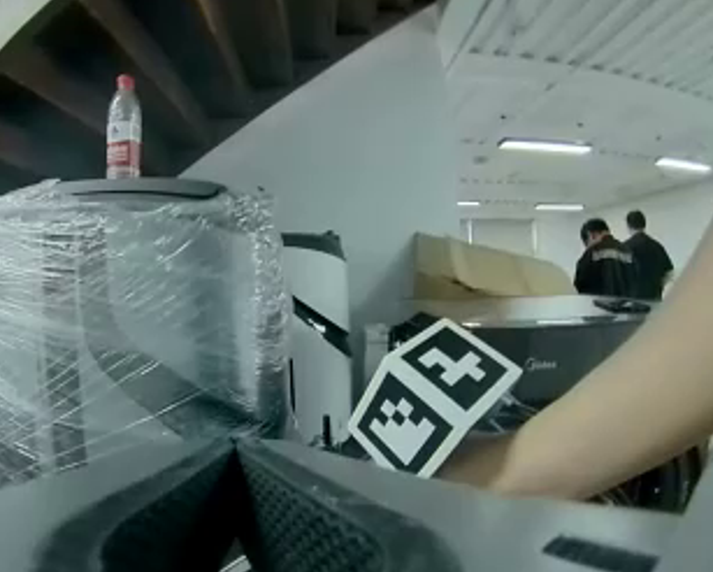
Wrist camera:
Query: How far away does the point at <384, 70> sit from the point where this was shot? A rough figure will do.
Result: 6 ft.
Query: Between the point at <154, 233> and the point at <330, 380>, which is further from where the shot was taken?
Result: The point at <330, 380>.
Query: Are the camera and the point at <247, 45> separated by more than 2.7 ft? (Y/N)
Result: Y.
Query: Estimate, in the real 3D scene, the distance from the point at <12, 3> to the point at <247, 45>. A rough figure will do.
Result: 3 ft.
